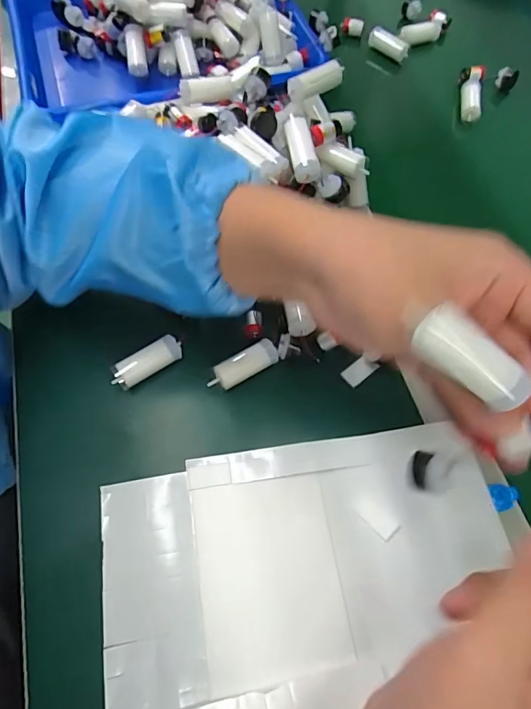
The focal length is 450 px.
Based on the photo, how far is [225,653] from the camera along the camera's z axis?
272mm

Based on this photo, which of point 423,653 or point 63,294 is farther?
point 63,294

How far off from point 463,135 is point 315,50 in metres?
0.546

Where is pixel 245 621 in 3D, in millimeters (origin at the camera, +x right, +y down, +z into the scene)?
(-12, 166, 282)

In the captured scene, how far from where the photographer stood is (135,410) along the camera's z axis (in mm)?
340

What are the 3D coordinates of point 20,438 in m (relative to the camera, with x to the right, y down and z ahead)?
(-0.180, 0.062, 0.331)

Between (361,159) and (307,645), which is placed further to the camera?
(361,159)

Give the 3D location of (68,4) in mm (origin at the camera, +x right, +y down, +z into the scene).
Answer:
(-238, -422, 544)

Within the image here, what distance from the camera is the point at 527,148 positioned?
924 millimetres

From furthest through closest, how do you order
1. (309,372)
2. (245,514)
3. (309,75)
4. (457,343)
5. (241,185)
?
1. (309,75)
2. (309,372)
3. (245,514)
4. (241,185)
5. (457,343)

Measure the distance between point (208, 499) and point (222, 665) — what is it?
0.317ft

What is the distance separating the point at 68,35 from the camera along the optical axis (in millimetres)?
530

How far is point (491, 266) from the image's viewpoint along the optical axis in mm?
205

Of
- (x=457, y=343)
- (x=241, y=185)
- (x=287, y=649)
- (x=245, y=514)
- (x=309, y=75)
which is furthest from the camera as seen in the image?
(x=309, y=75)

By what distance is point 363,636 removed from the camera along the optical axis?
274 mm

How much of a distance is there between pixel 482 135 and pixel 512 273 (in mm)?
880

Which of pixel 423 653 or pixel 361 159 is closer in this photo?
pixel 423 653

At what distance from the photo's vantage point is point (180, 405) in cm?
34.1

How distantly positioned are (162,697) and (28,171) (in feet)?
1.022

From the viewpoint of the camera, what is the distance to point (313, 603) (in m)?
0.287

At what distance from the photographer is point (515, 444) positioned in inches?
7.81

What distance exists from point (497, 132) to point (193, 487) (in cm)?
95.3
